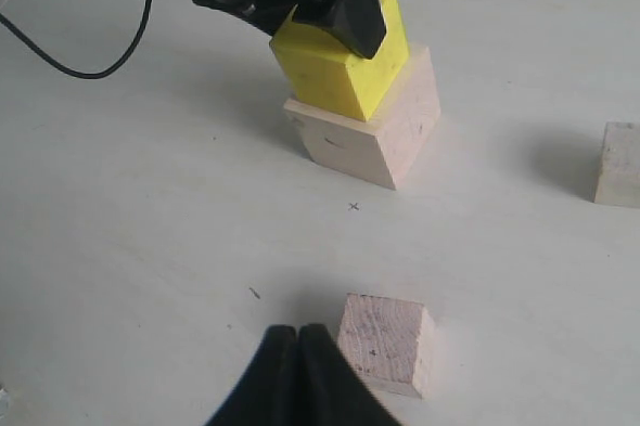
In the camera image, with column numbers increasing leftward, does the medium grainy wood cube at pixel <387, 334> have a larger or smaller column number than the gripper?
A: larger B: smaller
B

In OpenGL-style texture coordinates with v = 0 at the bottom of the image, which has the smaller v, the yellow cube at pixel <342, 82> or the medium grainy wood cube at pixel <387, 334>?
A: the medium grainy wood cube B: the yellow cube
A

